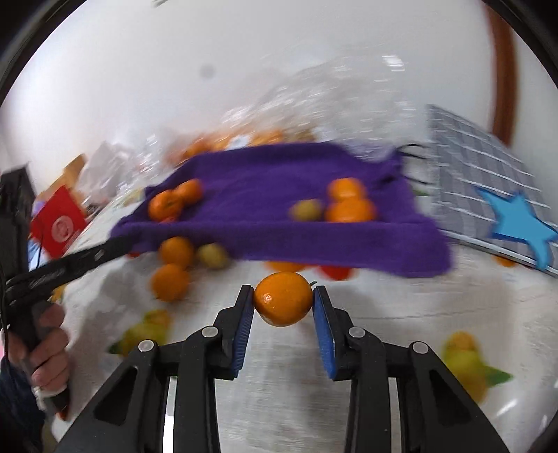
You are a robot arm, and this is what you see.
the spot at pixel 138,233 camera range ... 21.4 cm
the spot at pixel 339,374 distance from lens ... 6.2 cm
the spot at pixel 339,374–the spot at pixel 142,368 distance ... 6.7 cm
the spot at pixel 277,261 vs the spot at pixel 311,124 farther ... The spot at pixel 311,124
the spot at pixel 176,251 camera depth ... 18.5 cm
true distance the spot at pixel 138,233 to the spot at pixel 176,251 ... 7.9 cm
